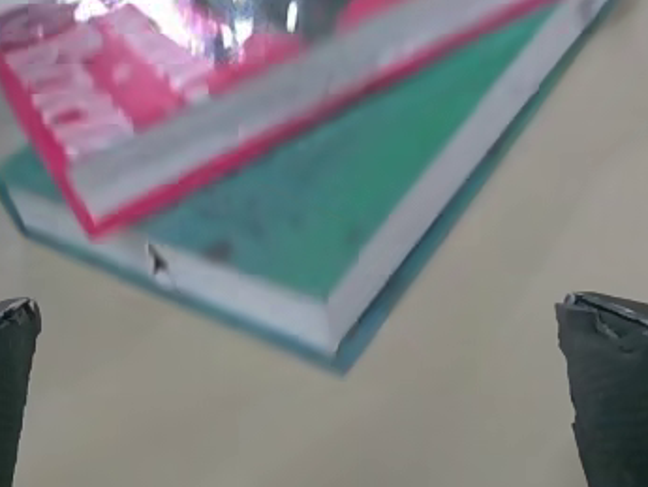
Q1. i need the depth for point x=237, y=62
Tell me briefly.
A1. Estimated at 9.9 inches.

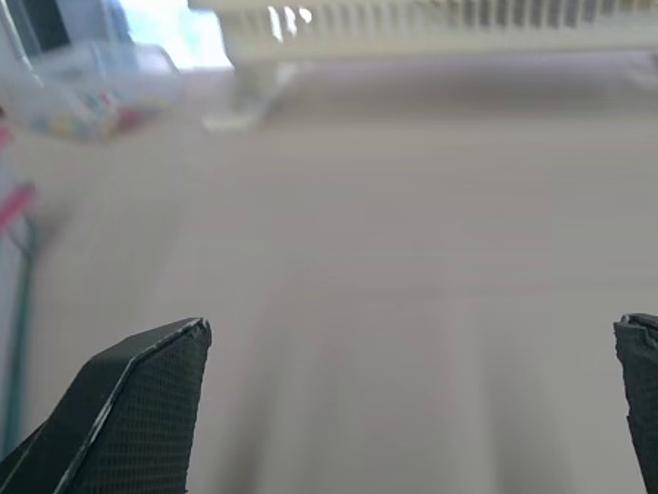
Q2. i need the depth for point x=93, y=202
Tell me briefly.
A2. Estimated at 13.1 inches.

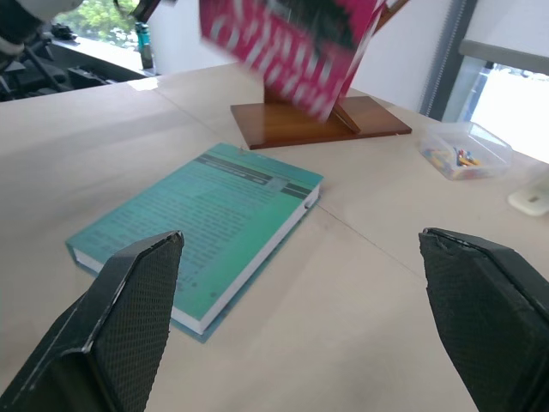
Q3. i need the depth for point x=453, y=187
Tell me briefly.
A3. Estimated at 18.1 inches.

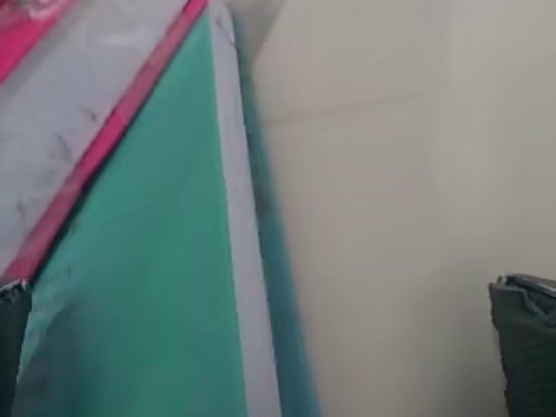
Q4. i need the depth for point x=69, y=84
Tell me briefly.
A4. Estimated at 5.5 inches.

